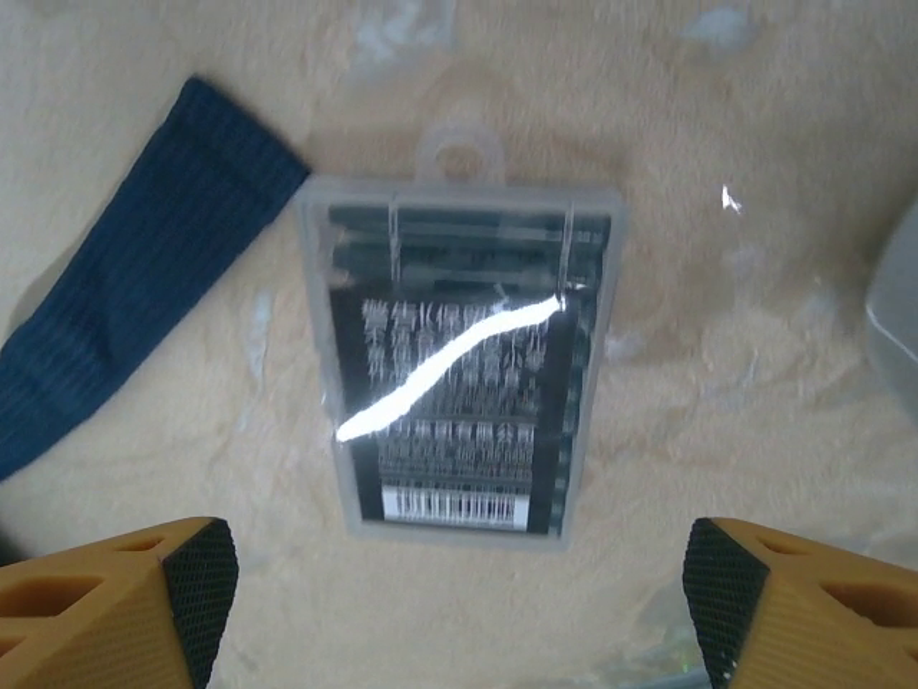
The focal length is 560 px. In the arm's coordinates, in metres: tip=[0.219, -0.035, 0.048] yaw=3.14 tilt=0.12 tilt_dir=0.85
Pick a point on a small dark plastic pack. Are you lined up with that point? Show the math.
Small dark plastic pack: at (459, 366)
Going straight down, the gripper lands at: (478, 433)
Gap right in the image ≈ -0.003 m
Gap up in the image ≈ 0.017 m
Image right, in the arm's axes = (cos(yaw), sin(yaw)) = (cos(3.14), sin(3.14)) = (-1.000, 0.002)
Image up, in the arm's axes = (-sin(yaw), cos(yaw)) = (-0.002, -1.000)
Move = gap right × image right + gap up × image up = -0.003 × (-1.000, 0.002) + 0.017 × (-0.002, -1.000) = (0.003, -0.017) m
Target = tip + move = (0.219, -0.035) + (0.003, -0.017) = (0.222, -0.052) m
Length of the move = √(0.003² + (-0.017)²) = 0.017 m
Lined up (within 0.02 m)? 0.017 < 0.02, so yes
